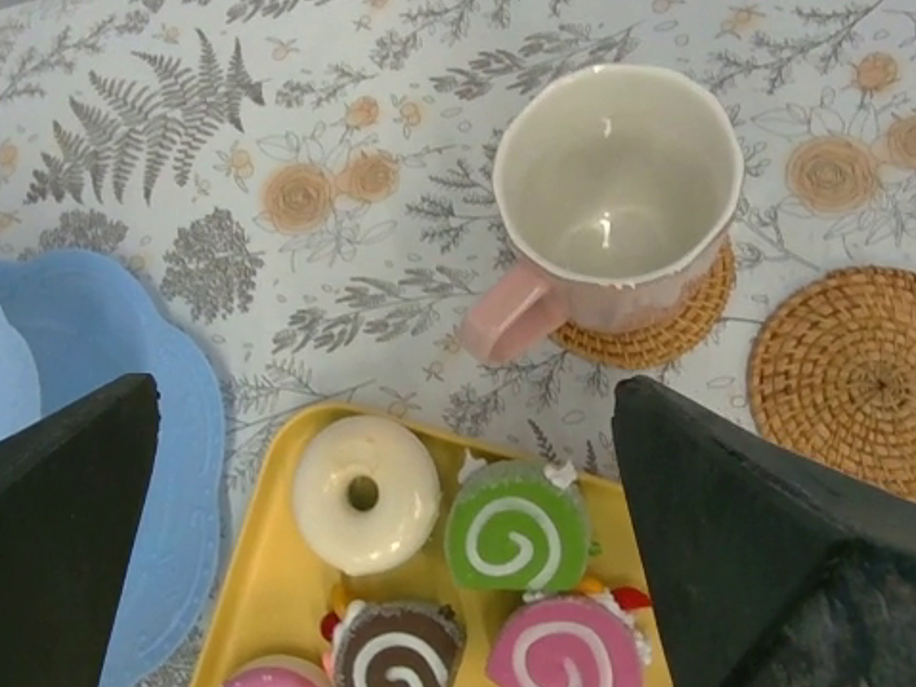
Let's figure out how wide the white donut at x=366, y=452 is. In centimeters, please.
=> 6.8 centimeters
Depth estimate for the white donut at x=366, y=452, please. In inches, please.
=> 14.4 inches
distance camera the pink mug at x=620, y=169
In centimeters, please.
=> 34.8 centimeters
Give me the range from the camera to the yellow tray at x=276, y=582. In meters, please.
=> 0.390 meters
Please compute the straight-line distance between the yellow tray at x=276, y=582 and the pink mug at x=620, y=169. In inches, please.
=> 9.6 inches
